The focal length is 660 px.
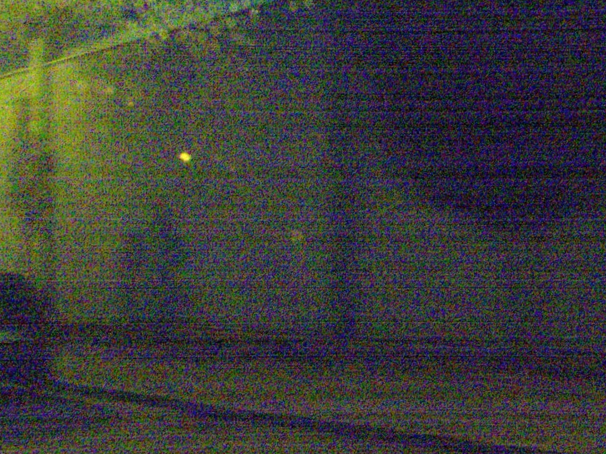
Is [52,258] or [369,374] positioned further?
[52,258]

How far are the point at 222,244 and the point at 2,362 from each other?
5.59 metres

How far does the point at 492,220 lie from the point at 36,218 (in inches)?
404

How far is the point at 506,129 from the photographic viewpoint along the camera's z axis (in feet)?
24.9

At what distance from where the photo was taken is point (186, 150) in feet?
45.1

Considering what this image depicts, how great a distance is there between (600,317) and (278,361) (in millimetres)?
4557

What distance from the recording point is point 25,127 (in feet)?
48.1

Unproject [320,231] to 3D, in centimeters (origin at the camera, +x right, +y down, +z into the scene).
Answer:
(33, 9, 1159)

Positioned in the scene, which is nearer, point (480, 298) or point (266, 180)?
point (480, 298)

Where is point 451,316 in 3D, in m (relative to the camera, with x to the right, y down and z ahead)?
(2.30, 1.32, 9.95)

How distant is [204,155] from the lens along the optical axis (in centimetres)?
1341

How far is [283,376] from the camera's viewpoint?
27.9ft

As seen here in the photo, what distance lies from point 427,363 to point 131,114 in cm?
895

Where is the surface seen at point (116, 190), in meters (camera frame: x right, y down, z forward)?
(-3.95, -0.75, 15.08)

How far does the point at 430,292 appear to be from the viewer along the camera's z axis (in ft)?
33.4

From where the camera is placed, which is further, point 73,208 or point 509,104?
point 73,208

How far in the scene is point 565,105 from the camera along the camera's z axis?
661cm

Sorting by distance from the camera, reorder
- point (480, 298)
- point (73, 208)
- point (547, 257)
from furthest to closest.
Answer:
point (73, 208), point (480, 298), point (547, 257)

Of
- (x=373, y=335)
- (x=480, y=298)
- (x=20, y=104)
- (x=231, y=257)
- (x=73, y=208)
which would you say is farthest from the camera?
(x=73, y=208)

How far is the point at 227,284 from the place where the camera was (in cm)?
1294

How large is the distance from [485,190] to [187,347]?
5.79 m

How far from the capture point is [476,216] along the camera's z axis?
794 cm

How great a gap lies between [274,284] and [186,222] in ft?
8.43
